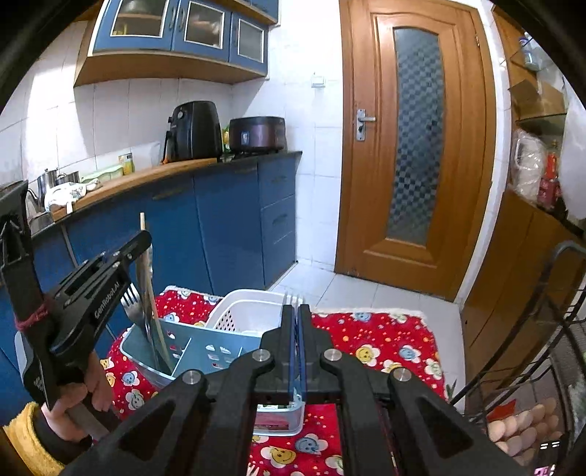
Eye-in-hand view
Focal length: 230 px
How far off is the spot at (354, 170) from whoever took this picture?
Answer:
45.3 in
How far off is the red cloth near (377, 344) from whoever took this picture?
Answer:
13.1 in
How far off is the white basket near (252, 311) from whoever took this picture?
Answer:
13.9 in
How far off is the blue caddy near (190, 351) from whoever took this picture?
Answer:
8.3 in
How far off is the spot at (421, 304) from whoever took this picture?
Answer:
47.5 in
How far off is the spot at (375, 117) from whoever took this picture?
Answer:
37.7 in
